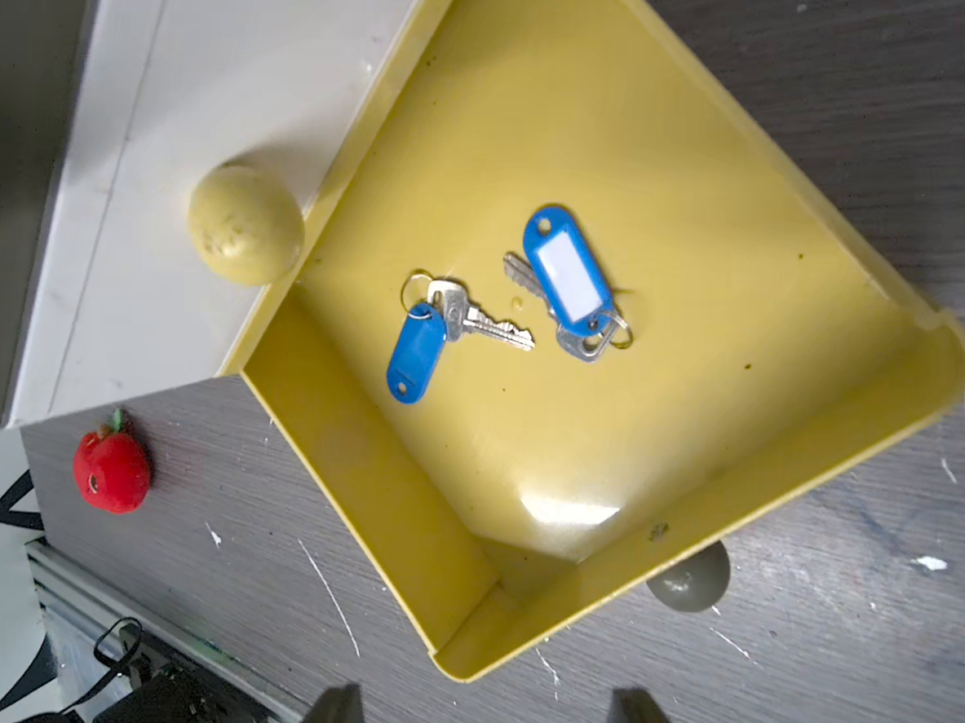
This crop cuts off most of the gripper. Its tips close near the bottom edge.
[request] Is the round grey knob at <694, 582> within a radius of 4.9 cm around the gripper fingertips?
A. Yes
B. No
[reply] B
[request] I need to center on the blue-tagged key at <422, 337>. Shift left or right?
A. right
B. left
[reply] B
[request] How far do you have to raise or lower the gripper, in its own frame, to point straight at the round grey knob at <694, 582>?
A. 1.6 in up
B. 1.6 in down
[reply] B
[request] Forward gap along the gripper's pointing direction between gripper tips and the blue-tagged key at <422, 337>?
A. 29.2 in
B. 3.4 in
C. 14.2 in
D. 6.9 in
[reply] D
